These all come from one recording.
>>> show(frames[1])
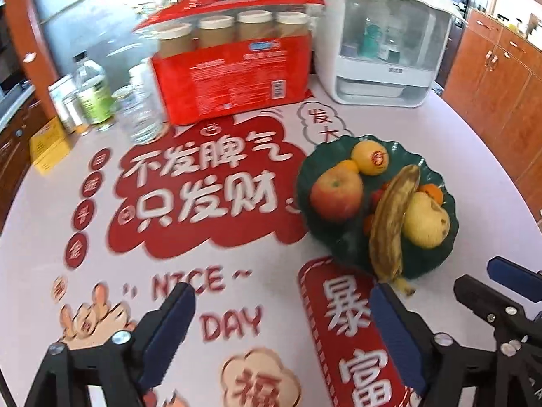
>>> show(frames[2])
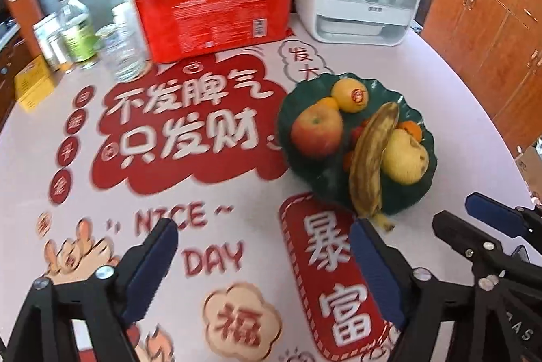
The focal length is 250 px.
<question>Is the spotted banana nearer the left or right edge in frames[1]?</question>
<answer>right</answer>
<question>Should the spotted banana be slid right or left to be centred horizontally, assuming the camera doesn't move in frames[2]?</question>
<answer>left</answer>
